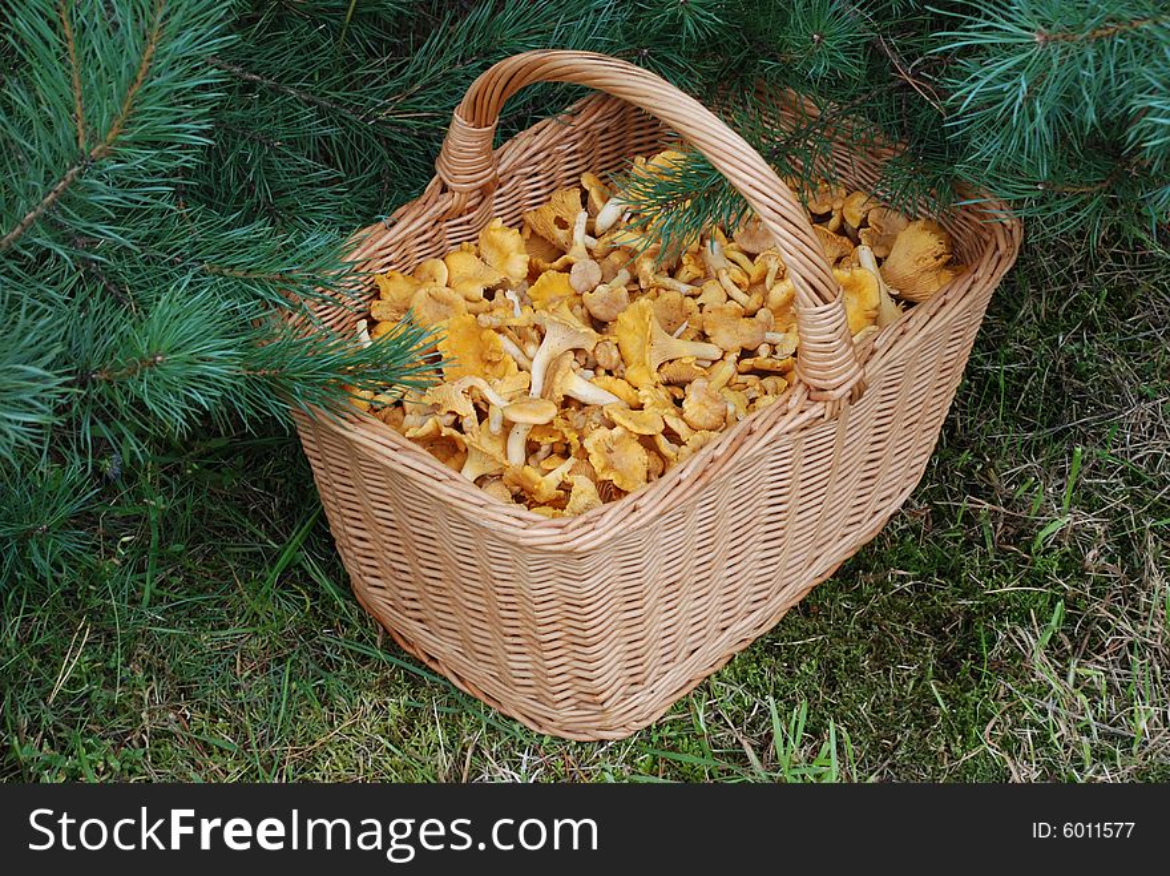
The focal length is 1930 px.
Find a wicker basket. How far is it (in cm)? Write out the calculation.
Location: (680, 529)
Edge pixels: (451, 678), (871, 152)
Span in pixels = sqrt((871 - 451)^2 + (678 - 152)^2) = 673 px
Actual span: about 39.2 cm
Distance = focal length * actual span / span in pixels = 1930 * 39.2 / 673 = 112.4 cm
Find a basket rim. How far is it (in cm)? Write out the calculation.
Location: (680, 472)
Edge pixels: (297, 414), (1009, 259)
Span in pixels = sqrt((1009 - 297)^2 + (414 - 259)^2) = 729 px
Actual span: about 39.9 cm
Distance = focal length * actual span / span in pixels = 1930 * 39.9 / 729 = 105.6 cm
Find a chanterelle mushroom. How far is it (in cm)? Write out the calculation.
Location: (653, 344)
Edge pixels: (614, 330), (713, 360)
Span in pixels = sqrt((713 - 614)^2 + (360 - 330)^2) = 103 px
Actual span: about 6.1 cm
Distance = focal length * actual span / span in pixels = 1930 * 6.1 / 103 = 114.3 cm
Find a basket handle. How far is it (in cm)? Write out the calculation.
Location: (718, 149)
Edge pixels: (491, 69), (862, 372)
Span in pixels = sqrt((862 - 491)^2 + (372 - 69)^2) = 479 px
Actual span: about 26.1 cm
Distance = focal length * actual span / span in pixels = 1930 * 26.1 / 479 = 105.2 cm
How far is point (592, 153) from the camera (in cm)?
128.8
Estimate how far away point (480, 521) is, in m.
1.020
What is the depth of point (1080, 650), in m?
1.195
